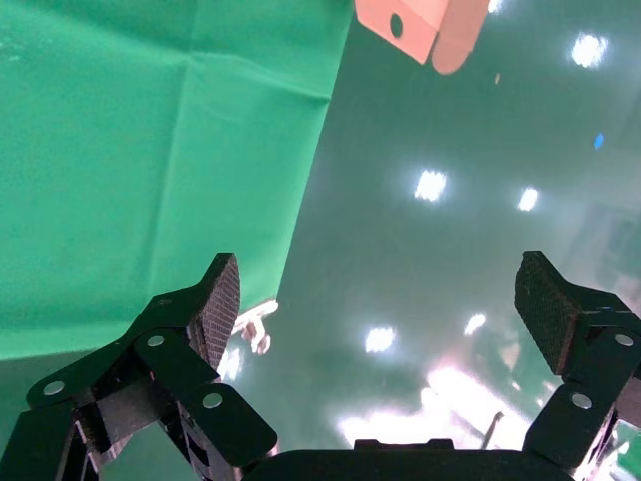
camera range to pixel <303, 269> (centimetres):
54.9
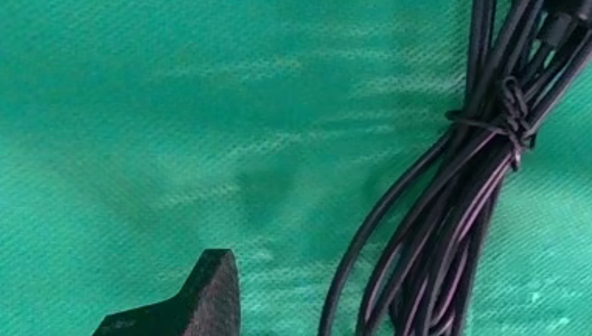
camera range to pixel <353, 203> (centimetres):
14.7
